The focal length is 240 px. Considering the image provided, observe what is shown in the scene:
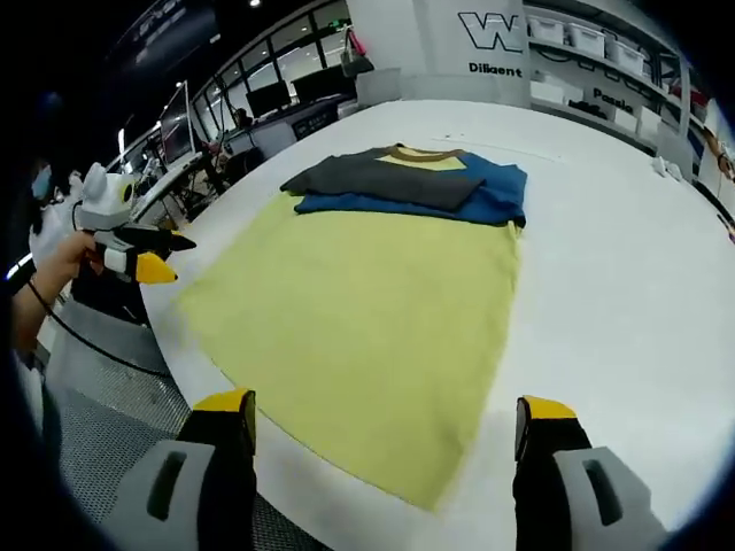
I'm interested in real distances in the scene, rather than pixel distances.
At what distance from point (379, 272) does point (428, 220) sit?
8.2cm

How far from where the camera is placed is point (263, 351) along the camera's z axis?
0.18 m

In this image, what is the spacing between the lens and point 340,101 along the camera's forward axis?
1.86 meters

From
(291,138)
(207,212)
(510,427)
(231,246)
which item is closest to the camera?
(510,427)

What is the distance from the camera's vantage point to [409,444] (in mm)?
120

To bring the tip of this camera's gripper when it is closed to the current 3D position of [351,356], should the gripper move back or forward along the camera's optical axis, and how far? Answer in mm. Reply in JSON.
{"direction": "forward", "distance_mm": 37}

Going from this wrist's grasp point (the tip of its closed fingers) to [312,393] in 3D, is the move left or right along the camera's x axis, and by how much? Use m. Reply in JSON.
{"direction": "left", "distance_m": 0.058}

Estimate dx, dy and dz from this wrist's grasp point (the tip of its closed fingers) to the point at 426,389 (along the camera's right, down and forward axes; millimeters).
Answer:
(18, 9, 12)

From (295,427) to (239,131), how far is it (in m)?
3.02

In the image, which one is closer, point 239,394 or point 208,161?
point 239,394

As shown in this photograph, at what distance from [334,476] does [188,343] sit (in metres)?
0.21

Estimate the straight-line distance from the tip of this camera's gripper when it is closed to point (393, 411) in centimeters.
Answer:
2.3

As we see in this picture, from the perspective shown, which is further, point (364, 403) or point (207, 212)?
point (207, 212)

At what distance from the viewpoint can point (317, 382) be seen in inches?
6.15

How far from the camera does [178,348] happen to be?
0.663ft

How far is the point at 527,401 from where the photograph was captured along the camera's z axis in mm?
85

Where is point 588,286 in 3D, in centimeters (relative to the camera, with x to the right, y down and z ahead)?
(18.5, -0.1, 15.6)

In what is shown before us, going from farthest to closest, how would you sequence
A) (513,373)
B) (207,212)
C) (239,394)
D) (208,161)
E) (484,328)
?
(208,161) → (207,212) → (484,328) → (513,373) → (239,394)

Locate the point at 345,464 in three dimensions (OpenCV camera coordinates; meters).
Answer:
(-0.021, 0.108, 0.118)

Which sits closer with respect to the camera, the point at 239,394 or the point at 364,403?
the point at 239,394

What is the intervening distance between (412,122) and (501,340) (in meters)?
0.62

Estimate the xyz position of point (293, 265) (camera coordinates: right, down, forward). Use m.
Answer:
(-0.090, -0.023, 0.239)

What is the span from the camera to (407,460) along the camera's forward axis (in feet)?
0.37

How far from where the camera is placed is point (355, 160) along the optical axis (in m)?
0.39

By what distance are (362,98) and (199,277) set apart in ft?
7.88

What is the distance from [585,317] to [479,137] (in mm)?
426

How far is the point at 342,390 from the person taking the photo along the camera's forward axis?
149mm
